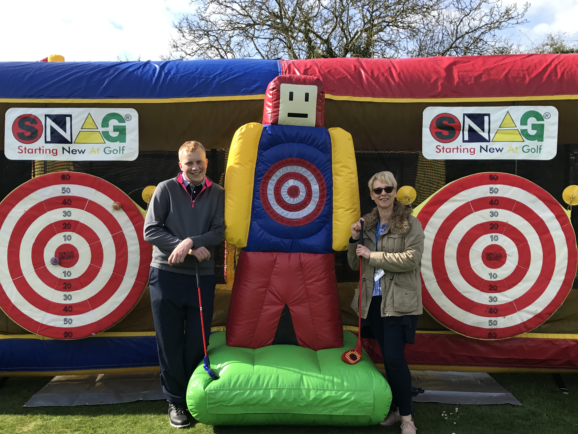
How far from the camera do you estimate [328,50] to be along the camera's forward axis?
1320 cm

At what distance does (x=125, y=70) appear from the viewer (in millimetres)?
3699

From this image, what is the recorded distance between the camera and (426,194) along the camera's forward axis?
3727 mm

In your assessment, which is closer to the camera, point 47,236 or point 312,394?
point 312,394

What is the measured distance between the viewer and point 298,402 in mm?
2911

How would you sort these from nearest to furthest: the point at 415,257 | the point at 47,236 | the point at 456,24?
the point at 415,257
the point at 47,236
the point at 456,24

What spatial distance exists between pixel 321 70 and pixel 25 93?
2.07 meters

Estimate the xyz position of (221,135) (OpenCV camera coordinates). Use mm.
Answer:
(-481, -572, 3686)

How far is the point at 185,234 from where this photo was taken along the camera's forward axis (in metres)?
3.12

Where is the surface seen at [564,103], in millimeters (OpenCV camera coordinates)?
(1872, -770, 3681)

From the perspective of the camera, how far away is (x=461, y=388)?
3744mm

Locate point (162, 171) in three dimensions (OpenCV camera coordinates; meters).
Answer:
(-0.91, -0.33, 3.70)

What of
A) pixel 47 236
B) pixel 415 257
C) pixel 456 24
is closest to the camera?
pixel 415 257

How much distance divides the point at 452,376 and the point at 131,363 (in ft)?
7.90

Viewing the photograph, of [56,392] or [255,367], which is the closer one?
[255,367]

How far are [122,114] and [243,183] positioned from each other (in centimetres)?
109

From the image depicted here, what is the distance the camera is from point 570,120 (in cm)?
369

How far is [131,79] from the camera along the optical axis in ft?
12.0

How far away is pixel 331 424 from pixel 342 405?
19cm

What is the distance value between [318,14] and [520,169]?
10887mm

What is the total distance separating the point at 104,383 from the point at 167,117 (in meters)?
2.01

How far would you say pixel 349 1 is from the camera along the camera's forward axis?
13504 mm

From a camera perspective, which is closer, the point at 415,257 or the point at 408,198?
the point at 415,257
